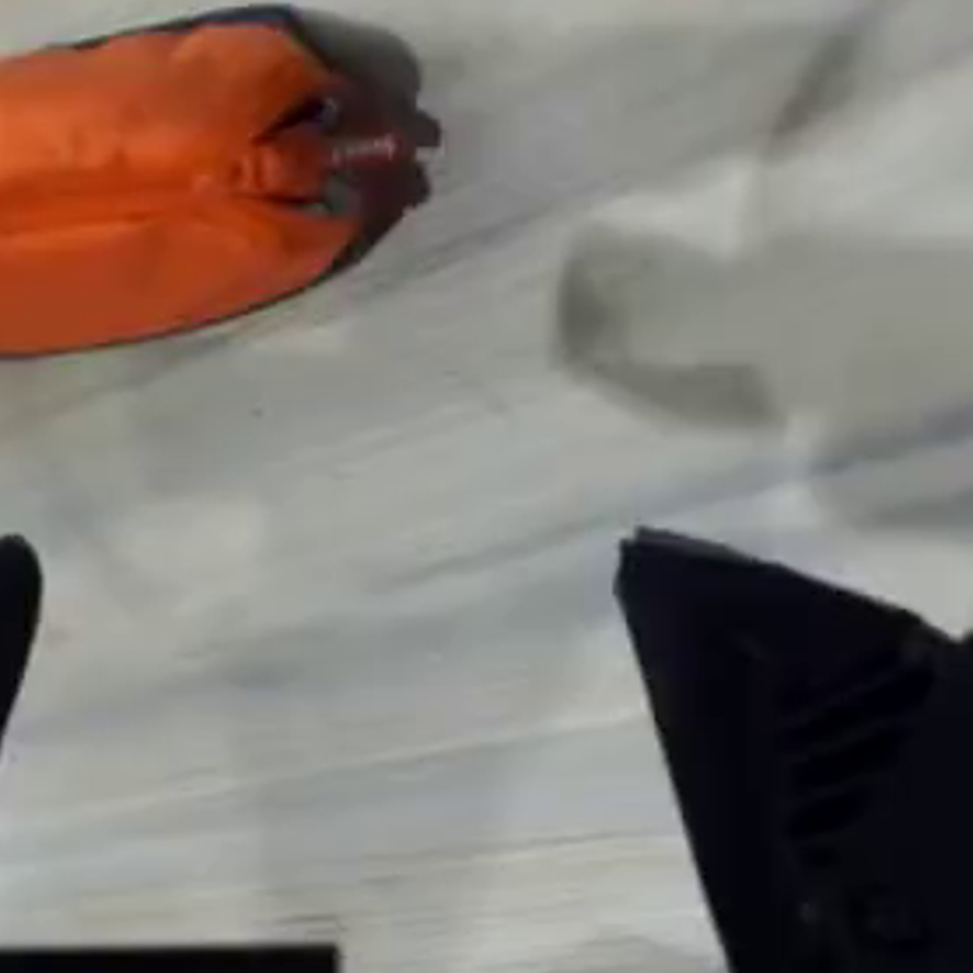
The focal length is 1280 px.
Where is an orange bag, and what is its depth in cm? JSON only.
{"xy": [138, 180], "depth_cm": 32.0}
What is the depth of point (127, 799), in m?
0.485
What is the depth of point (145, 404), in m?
0.432
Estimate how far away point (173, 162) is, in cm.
31.7
